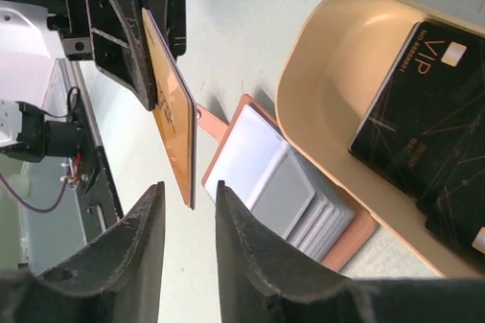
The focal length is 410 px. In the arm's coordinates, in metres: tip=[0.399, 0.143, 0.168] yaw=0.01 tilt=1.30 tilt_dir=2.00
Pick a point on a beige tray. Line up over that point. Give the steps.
Beige tray: pixel (358, 26)
Going straight down, the gripper lands at: (382, 202)
Error right in the image: about -0.021 m
Error up in the image: about 0.116 m
Image right, in the arm's axes = (cos(yaw), sin(yaw)) = (cos(0.01), sin(0.01)) = (1.000, 0.010)
Image up, in the arm's axes = (-sin(yaw), cos(yaw)) = (-0.010, 1.000)
Move = error right * image right + error up * image up = -0.021 * (1.000, 0.010) + 0.116 * (-0.010, 1.000) = (-0.022, 0.116) m
Target = tip + move = (0.399, 0.143) + (-0.022, 0.116) = (0.377, 0.259) m
Length of the move = sqrt((-0.022)^2 + 0.116^2) = 0.118 m
Lined up to begin with (within 0.02 m)? 0.118 >= 0.02, so no
